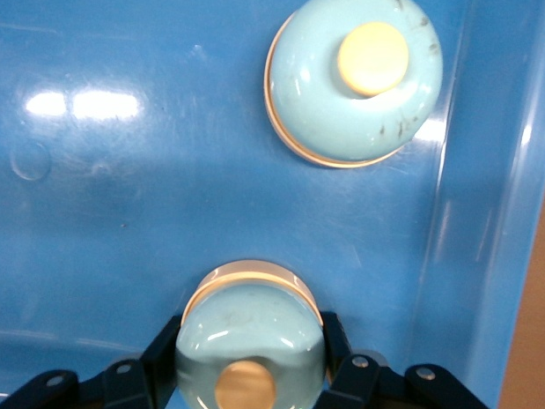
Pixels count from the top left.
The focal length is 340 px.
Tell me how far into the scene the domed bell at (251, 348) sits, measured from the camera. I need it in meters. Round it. I'd estimate 0.12 meters.
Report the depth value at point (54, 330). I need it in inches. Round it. The camera is 6 inches from point (54, 330).
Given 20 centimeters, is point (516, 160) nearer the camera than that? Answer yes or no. Yes.
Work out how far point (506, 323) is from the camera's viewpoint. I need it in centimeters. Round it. Looks like 12 centimeters.
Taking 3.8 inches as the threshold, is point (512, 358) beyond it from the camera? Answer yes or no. Yes.
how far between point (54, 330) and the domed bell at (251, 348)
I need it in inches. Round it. Roughly 4 inches in a straight line.
